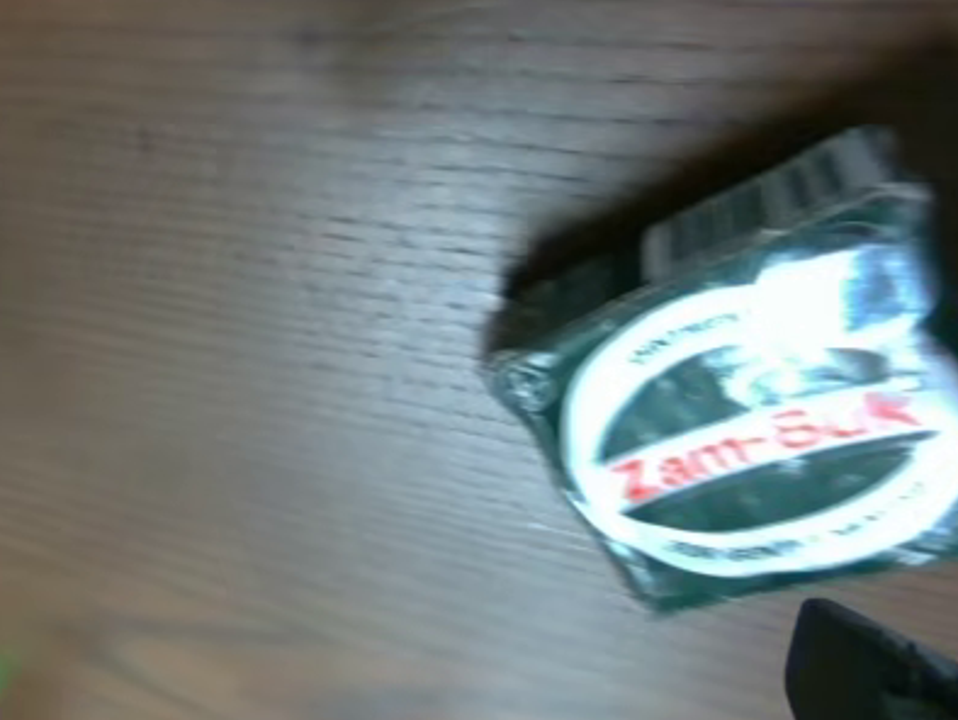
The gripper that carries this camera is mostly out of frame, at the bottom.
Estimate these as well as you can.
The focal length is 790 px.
**Is the small dark green Zam-Buk pack at pixel 747,397 to the gripper's left or to its right?**
Right for the small dark green Zam-Buk pack at pixel 747,397.

**What's the approach distance from the fingertips to the small dark green Zam-Buk pack at pixel 747,397? No need to be exact.**
30 mm more.

